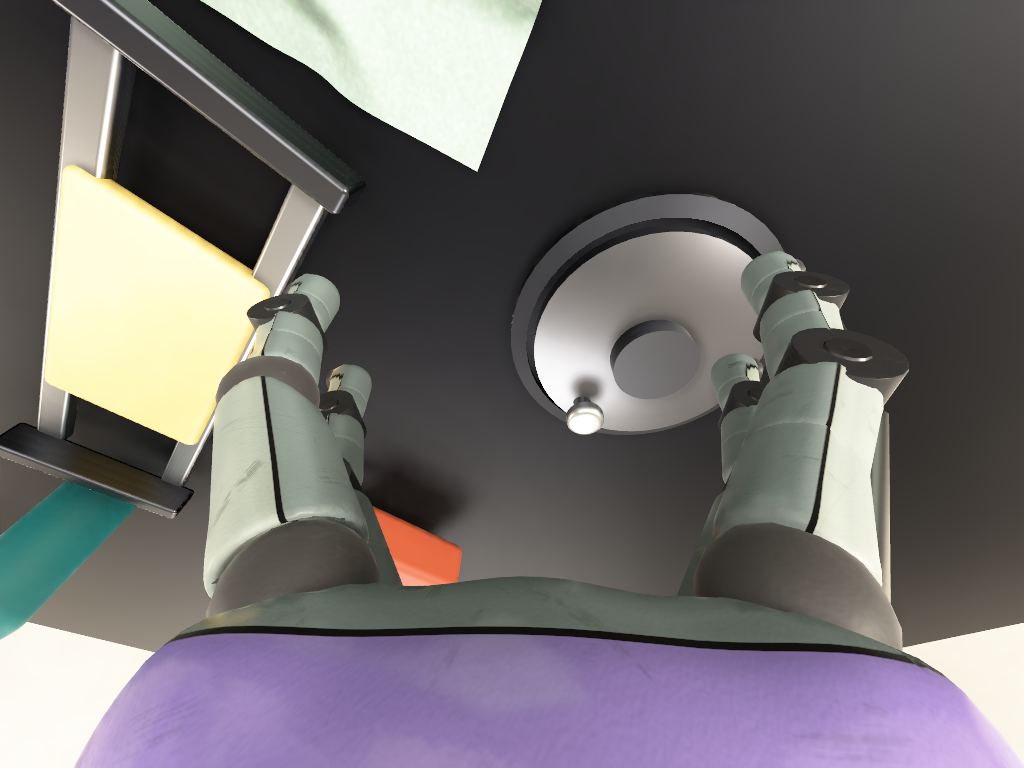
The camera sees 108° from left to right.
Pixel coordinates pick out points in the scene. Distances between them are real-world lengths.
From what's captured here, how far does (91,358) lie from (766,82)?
0.415 meters

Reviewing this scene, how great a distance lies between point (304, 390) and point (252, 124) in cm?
13.8

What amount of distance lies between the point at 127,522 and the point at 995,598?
1.004m

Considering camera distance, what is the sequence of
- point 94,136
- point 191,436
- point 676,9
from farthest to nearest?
1. point 191,436
2. point 94,136
3. point 676,9

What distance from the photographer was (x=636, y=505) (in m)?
0.358

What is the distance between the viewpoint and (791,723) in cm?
2.6

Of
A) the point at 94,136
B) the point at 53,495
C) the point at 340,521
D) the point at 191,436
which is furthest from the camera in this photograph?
the point at 53,495

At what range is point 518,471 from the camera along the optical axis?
33.4 centimetres

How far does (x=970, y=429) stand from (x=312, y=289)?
0.447m

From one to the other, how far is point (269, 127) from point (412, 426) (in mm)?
208

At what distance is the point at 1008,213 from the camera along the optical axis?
19.3 cm

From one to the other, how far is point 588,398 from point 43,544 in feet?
1.433

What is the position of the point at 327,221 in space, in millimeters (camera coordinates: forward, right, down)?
(209, -103, -91)

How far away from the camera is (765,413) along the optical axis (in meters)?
0.063

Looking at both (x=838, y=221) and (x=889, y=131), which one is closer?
(x=889, y=131)

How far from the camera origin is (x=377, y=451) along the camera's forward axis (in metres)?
0.326

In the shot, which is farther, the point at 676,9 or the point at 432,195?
the point at 432,195

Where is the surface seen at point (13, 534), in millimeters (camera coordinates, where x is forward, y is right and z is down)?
(290, -387, 117)

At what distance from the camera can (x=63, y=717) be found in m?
1.293

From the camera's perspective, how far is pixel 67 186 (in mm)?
182

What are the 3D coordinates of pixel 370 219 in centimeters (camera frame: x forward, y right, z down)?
(20.7, -7.9, -9.1)

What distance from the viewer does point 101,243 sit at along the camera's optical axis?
19.8 cm
